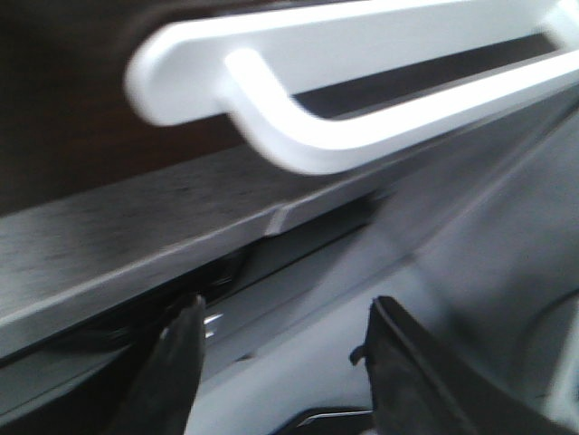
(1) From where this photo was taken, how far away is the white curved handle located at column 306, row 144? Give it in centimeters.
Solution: approximately 9.0cm
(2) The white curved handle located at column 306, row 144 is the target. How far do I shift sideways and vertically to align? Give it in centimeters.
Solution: right 0.4cm; up 5.1cm
